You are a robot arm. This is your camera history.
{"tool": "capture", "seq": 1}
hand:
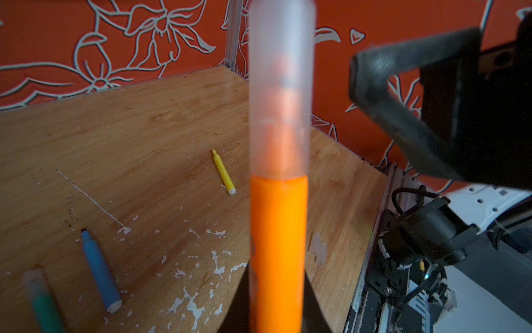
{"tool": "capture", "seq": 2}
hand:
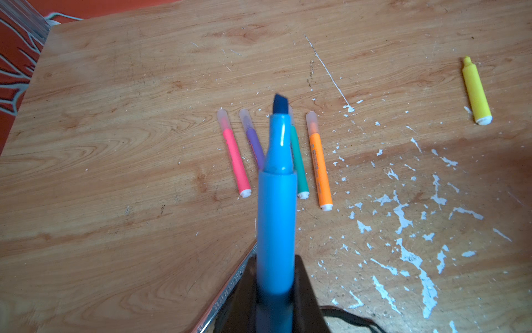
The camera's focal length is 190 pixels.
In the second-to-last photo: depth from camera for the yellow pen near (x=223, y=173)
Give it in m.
It's roughly 0.398 m from the lens.
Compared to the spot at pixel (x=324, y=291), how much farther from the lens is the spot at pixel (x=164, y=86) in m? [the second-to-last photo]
0.249 m.
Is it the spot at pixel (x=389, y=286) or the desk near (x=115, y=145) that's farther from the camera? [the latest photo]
The desk near (x=115, y=145), I'd say.
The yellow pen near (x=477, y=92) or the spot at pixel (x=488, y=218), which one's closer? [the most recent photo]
The spot at pixel (x=488, y=218) is nearer.
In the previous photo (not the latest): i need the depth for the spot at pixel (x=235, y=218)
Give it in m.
0.354 m, roughly.
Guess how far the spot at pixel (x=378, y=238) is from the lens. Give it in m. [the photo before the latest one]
Close to 0.403 m.
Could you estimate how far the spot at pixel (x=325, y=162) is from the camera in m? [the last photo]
0.260 m, roughly.
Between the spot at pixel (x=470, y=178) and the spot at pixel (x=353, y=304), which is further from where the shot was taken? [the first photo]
The spot at pixel (x=353, y=304) is further away.
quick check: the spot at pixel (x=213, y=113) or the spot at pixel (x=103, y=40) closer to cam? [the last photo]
the spot at pixel (x=213, y=113)
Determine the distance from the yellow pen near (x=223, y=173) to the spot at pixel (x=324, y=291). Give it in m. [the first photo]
approx 0.275 m
